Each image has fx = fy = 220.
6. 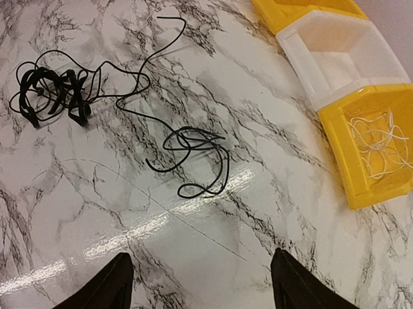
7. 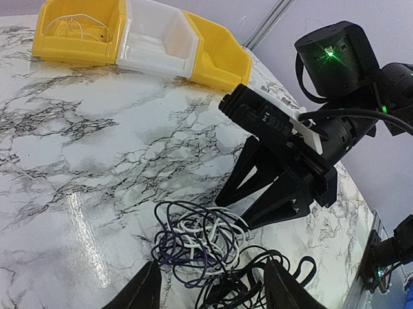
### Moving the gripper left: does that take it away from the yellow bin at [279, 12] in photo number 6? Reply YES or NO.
YES

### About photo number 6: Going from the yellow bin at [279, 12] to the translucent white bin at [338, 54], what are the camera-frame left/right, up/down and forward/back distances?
12.7 cm to the right; 2.6 cm down; 5.0 cm forward

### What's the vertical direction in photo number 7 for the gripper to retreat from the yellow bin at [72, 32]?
down

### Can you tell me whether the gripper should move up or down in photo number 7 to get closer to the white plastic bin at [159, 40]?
up

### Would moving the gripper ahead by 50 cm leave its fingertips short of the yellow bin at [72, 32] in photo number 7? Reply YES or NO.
NO

